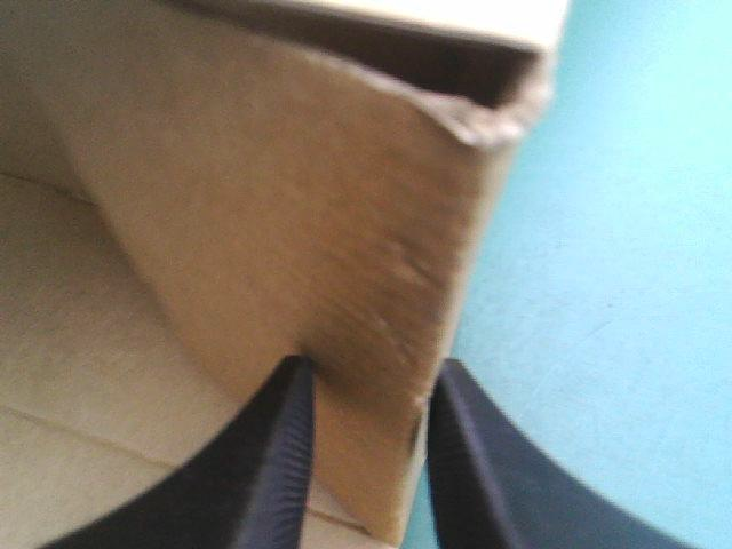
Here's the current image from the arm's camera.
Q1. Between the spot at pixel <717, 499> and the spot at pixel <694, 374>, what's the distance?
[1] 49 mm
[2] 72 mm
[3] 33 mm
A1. 1

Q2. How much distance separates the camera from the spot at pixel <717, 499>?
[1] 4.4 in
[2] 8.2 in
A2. 2

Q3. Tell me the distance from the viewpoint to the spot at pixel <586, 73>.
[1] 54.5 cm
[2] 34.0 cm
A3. 2

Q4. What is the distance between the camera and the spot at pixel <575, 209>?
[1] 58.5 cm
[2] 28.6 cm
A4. 2

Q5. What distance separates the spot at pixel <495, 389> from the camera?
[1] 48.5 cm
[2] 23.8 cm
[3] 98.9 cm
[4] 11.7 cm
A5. 2

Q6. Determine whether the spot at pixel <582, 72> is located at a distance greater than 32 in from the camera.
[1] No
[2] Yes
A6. 1

